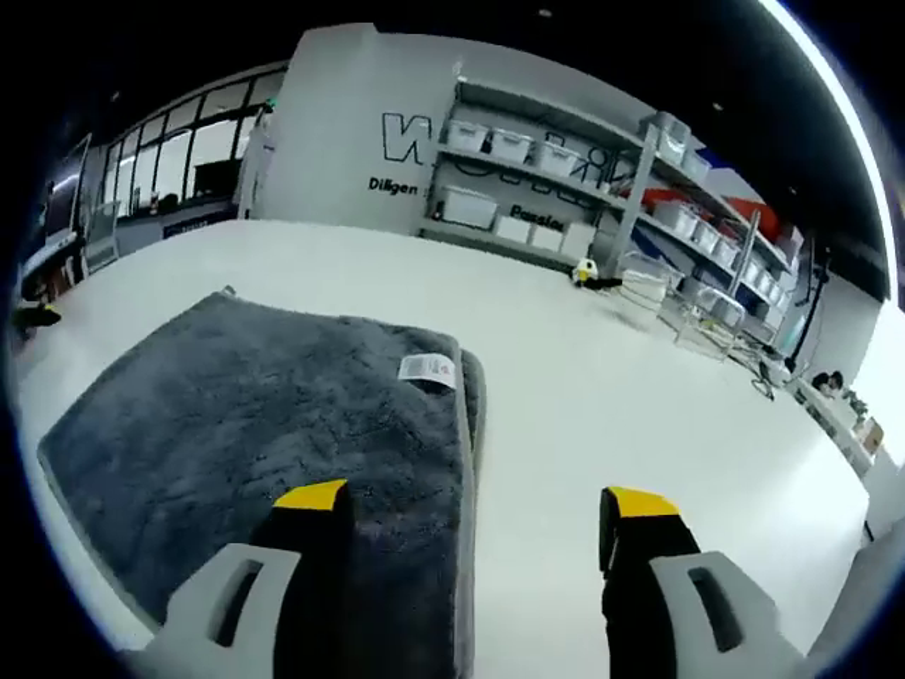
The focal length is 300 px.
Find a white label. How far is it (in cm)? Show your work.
Pixel: (422, 367)
Edge pixels: (401, 363), (454, 372)
Size in pixels = √((454 - 401)² + (372 - 363)²) = 54 px
True size ≈ 4.7 cm
Distance from the camera = focal length × true size / size in pixels = 300 × 4.7 / 54 = 26.1 cm
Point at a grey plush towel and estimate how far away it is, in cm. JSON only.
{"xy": [246, 402], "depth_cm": 17.8}
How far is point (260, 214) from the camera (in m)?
2.133
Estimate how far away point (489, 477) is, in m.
0.200
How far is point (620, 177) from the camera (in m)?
2.264
